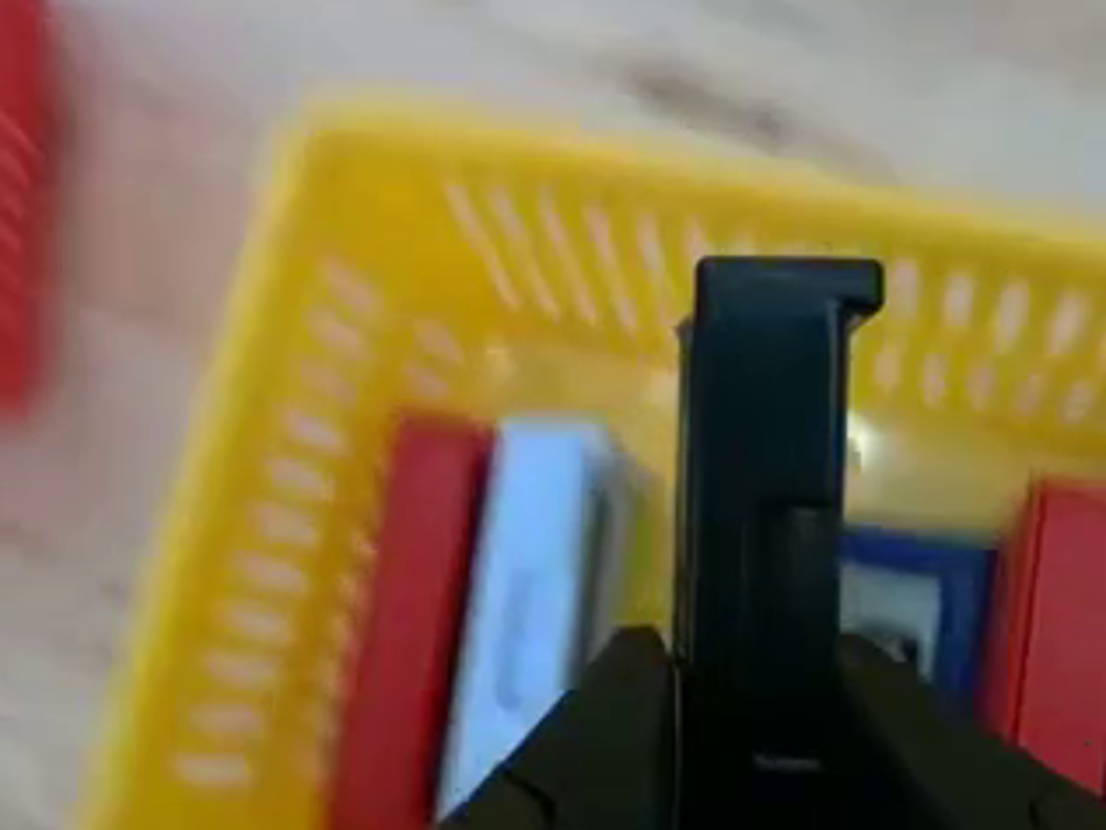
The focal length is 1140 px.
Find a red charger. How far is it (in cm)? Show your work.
Location: (439, 457)
Opposite edges: (366, 626), (459, 641)
Span in pixels = √((459 - 366)² + (641 - 626)²) = 94 px
Physical span ≈ 1.3 cm
Distance from the camera = focal length · physical span / span in pixels = 1140 · 1.3 / 94 = 15.8 cm
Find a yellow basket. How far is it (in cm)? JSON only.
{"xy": [477, 246], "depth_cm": 16.8}
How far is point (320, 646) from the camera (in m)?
0.179
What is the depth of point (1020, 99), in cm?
19.4
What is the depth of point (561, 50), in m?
0.210
